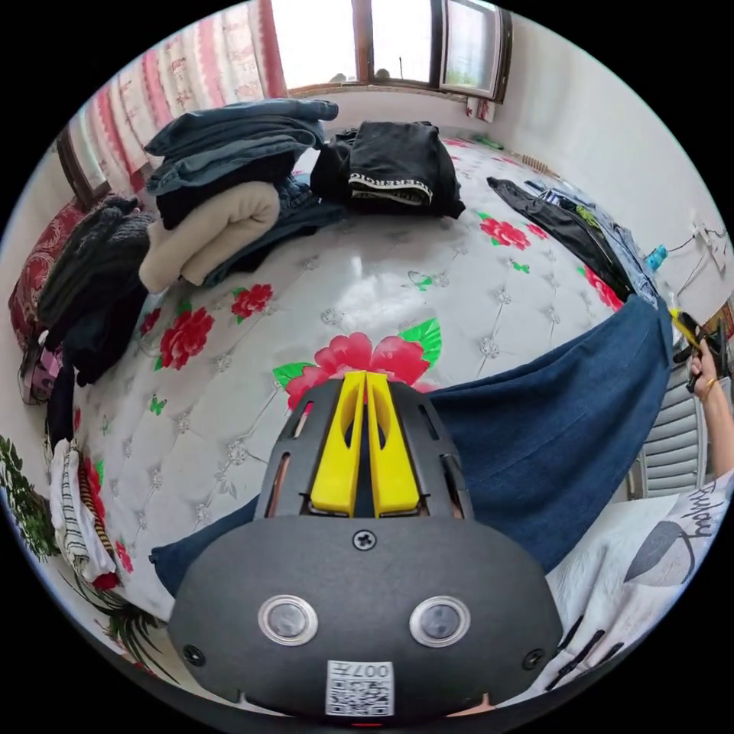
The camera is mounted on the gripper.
Estimate how far from the lens pixel (418, 253) is. (Unit: inches)
=> 14.6 in.
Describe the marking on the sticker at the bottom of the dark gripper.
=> A printed code with a square QR pattern
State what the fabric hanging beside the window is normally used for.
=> It is a curtain, used to block light and give privacy.
Depth to the blue jeans at (551, 443), please. (Unit: inches)
=> 8.7 in.
Along the viewing direction, how far away is the flowered mattress at (359, 283)? (Unit: inches)
=> 13.5 in.
hey which is further back, pixel (481, 391) or pixel (539, 306)
=> Pixel (539, 306).
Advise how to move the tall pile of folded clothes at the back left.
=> Support it from underneath and keep it level so that the folded layers don't slip.
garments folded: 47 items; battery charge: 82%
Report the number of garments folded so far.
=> 47 items have been folded so far.
